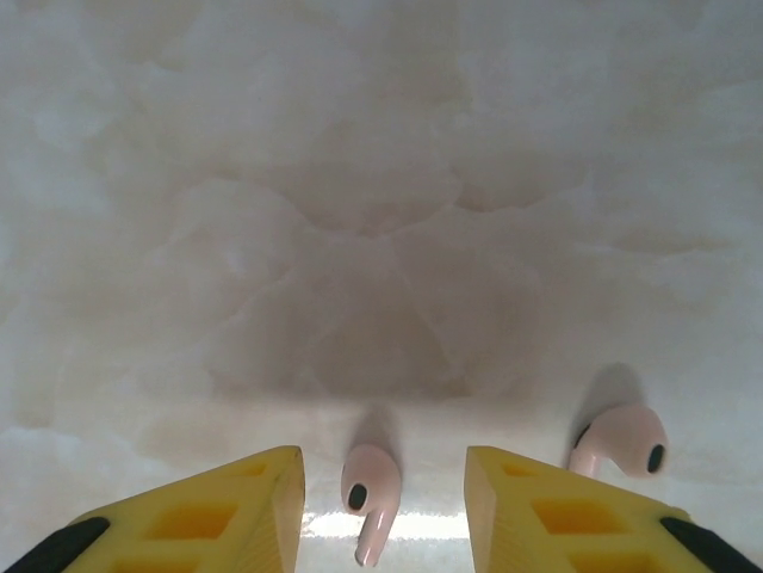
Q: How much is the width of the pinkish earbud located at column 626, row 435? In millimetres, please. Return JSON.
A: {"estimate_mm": 13}
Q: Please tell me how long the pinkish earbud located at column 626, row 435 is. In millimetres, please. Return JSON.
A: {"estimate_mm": 19}
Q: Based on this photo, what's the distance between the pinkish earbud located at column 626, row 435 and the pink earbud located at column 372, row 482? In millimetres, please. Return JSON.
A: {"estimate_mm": 56}
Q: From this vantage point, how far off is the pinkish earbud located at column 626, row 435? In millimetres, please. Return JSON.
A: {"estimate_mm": 100}
